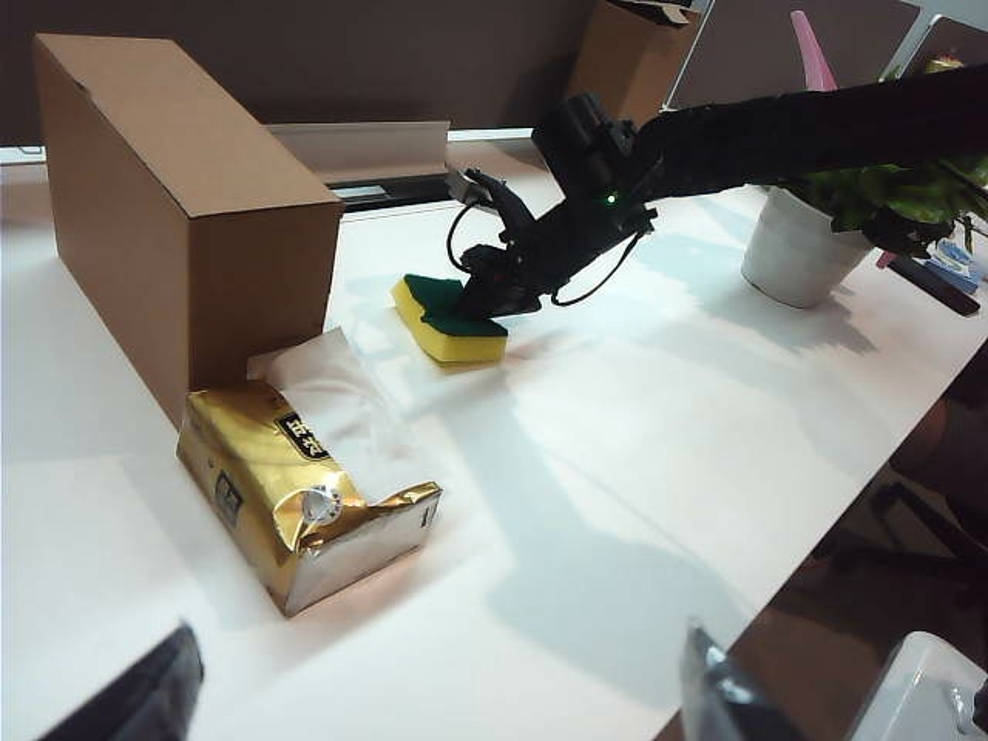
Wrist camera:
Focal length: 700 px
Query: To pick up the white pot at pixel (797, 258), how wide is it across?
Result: 12.8 centimeters
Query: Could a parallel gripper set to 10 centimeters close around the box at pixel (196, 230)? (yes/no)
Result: no
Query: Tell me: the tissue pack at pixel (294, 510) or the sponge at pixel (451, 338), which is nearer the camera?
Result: the tissue pack
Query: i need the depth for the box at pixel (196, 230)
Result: 36.2 centimeters
